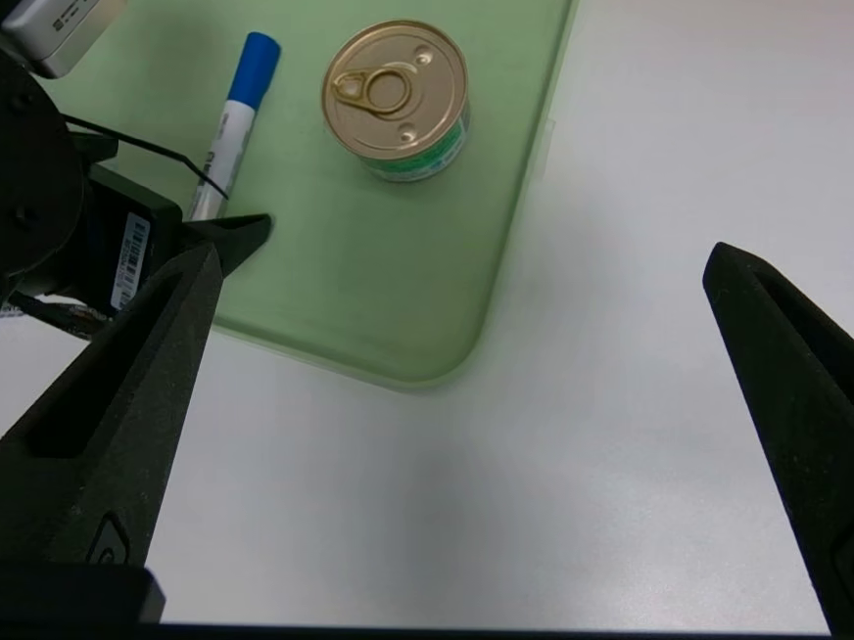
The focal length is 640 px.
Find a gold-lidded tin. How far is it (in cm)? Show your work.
Location: (394, 83)
Opposite edges: (322, 101), (467, 101)
Apparent span = 467 − 322 = 145 px
Actual span ≈ 6.6 cm
Distance = focal length × actual span / apparent span = 640 × 6.6 / 145 = 29.1 cm
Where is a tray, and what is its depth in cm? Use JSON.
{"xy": [358, 294], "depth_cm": 30.6}
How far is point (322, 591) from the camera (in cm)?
28.6
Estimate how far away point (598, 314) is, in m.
0.282
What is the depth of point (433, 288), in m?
0.299
